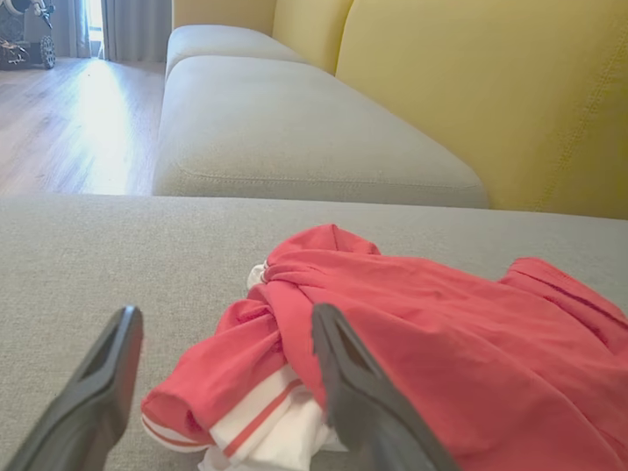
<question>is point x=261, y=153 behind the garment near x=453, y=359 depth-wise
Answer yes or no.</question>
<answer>yes</answer>
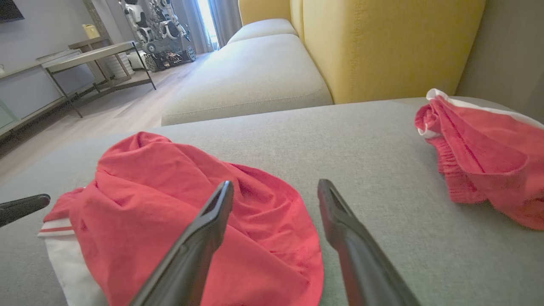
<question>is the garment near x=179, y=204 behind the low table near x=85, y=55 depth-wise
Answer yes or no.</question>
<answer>no</answer>
